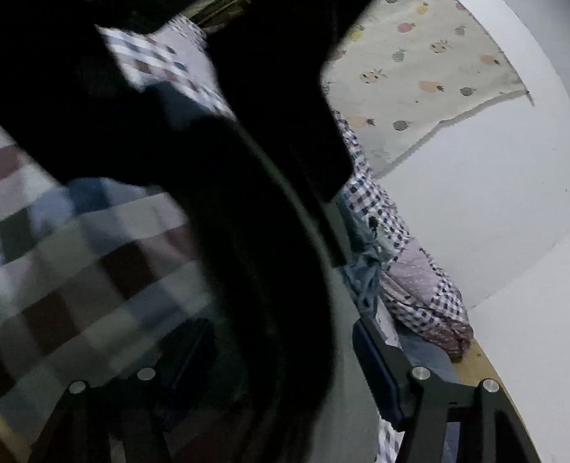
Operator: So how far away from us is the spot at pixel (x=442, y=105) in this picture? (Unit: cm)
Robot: Approx. 118.6 cm
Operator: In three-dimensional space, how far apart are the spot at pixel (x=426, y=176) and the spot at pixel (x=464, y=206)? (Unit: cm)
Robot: Approx. 30.3 cm
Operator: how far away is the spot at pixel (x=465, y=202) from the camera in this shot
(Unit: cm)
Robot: Approx. 124.0 cm
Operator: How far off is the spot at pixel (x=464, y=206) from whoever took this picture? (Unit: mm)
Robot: Approx. 1246 mm
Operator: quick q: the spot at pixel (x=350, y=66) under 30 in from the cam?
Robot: No
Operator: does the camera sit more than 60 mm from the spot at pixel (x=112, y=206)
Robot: Yes
